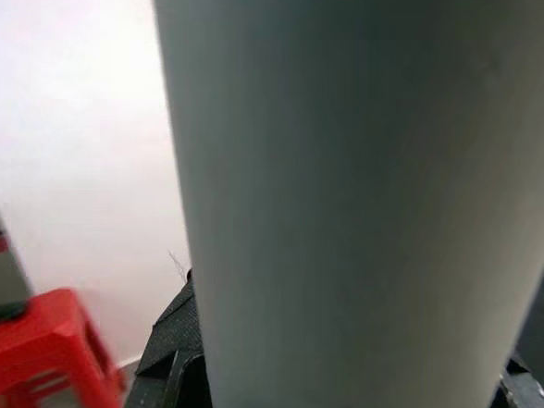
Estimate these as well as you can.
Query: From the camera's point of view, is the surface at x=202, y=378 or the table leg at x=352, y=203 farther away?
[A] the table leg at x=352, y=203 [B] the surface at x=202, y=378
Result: [B]
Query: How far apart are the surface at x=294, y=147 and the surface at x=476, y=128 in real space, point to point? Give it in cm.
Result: 1.9cm
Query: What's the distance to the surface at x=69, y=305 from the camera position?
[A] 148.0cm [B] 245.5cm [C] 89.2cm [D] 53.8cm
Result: [C]
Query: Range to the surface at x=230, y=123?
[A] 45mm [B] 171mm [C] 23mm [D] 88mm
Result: [A]
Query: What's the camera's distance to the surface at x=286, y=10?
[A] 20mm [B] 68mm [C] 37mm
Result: [C]
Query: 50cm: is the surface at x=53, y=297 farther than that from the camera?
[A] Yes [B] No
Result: [A]
